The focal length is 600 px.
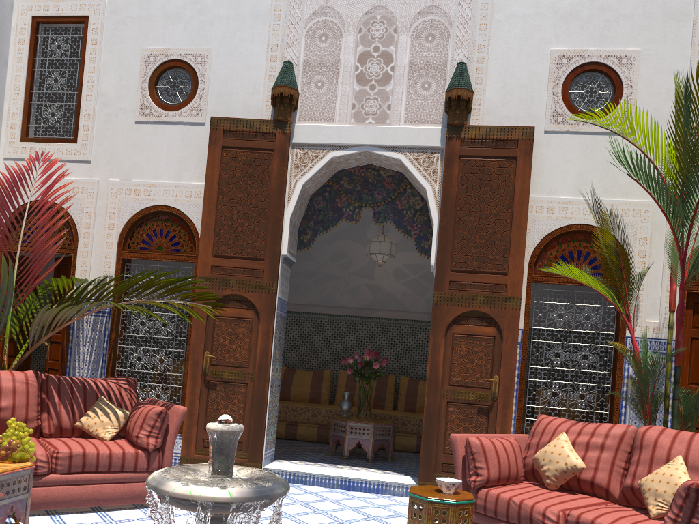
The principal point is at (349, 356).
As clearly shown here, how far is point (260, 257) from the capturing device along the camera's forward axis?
417 cm

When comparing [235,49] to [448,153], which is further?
[235,49]

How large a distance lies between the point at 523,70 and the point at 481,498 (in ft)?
9.53

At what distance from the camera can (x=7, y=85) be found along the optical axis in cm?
459

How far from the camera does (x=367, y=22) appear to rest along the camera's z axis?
4191 mm

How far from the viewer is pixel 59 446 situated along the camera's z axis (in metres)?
3.04

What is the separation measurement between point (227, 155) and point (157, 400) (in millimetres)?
1802

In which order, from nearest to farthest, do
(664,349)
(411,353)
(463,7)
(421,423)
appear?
(664,349) < (463,7) < (421,423) < (411,353)

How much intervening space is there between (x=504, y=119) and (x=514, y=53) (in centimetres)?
45

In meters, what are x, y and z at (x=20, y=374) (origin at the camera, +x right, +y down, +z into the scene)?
(-1.80, 0.10, 3.27)

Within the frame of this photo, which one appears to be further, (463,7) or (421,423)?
(421,423)

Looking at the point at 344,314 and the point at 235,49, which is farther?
the point at 344,314

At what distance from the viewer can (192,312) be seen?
3395mm

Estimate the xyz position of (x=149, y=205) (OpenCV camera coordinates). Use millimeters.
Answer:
(-1469, -1106, 4384)

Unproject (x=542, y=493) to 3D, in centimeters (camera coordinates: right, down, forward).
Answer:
(91, 65, 281)

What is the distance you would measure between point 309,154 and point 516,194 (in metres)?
1.45

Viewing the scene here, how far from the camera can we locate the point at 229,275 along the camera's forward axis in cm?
419

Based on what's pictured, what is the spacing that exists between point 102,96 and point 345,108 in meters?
1.86

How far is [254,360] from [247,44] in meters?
2.29

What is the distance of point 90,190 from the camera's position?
4.46 metres

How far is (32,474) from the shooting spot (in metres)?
2.52

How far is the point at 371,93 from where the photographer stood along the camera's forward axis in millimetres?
4170

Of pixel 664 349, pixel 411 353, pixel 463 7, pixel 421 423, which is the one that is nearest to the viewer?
pixel 664 349
